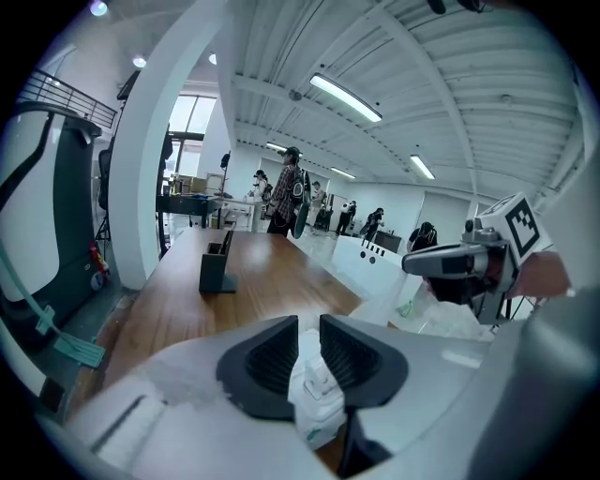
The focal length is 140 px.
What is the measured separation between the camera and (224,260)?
0.284m

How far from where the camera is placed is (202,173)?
447.1 cm

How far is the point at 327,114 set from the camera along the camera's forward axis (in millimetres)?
2028

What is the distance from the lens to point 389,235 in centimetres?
432.2

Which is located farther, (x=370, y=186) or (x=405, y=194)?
(x=370, y=186)

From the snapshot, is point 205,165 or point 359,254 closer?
point 359,254

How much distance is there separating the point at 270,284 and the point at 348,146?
4.189 m

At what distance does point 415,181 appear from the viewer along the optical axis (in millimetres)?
3431

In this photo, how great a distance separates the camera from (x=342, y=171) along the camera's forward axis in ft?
15.522

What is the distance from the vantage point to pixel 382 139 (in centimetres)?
245.2

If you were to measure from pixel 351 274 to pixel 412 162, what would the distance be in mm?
3300

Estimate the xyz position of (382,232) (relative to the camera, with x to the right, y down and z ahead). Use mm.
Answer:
(2697, -382, 4516)

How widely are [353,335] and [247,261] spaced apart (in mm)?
481

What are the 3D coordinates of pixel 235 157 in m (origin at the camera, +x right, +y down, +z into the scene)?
(-2.563, -3.224, 4.589)

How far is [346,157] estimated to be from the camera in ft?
13.315

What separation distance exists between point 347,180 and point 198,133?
20.596 ft

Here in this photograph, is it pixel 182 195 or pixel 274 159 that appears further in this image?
pixel 274 159
